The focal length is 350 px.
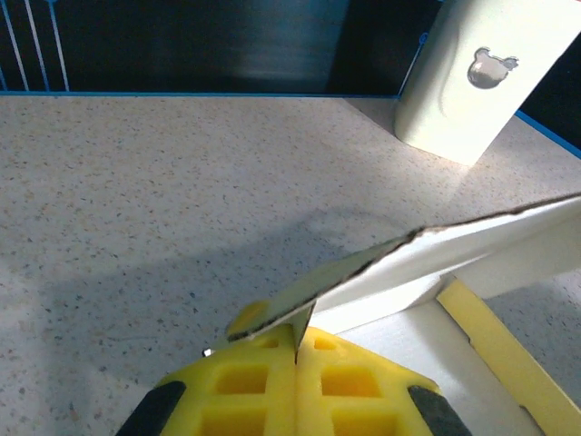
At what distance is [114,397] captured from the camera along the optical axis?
185 millimetres

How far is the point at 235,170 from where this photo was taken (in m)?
0.343

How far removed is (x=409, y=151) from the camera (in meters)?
0.461

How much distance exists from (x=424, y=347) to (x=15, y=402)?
247 millimetres

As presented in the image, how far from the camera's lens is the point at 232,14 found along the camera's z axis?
41.2 centimetres

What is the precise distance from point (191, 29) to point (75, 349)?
0.356 m

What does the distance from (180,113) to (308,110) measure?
16.9 cm

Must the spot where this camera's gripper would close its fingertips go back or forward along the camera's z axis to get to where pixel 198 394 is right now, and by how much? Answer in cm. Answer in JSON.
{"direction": "back", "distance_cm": 3.3}

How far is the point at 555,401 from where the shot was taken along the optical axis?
0.224 meters

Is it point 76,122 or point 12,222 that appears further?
point 76,122

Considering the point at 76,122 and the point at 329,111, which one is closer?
the point at 76,122

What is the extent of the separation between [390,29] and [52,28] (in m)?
0.432

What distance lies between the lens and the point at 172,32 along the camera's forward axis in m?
0.396

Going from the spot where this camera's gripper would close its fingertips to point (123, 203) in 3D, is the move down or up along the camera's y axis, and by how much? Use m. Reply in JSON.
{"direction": "up", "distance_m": 0.046}

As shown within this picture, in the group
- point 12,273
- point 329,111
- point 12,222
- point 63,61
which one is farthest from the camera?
point 329,111

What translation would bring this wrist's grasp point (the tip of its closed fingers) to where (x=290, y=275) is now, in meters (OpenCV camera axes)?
(-0.002, 0.010, 0.176)

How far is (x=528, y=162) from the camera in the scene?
0.531 metres

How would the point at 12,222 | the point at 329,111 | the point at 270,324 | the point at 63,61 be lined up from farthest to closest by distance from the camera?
1. the point at 329,111
2. the point at 63,61
3. the point at 12,222
4. the point at 270,324

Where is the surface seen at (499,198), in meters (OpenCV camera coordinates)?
(0.257, -0.023, 0.431)

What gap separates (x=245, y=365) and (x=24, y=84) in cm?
43.8

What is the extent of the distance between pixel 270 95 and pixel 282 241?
27.0cm

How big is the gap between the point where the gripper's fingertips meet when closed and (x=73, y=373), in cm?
15.9

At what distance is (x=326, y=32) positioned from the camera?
18.85 inches

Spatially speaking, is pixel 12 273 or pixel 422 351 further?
pixel 422 351

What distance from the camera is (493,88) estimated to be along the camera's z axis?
398 mm

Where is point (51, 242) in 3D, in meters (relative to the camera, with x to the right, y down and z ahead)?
(-0.164, 0.017, 0.239)

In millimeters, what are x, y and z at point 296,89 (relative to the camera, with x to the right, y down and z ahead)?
(9, -189, 521)
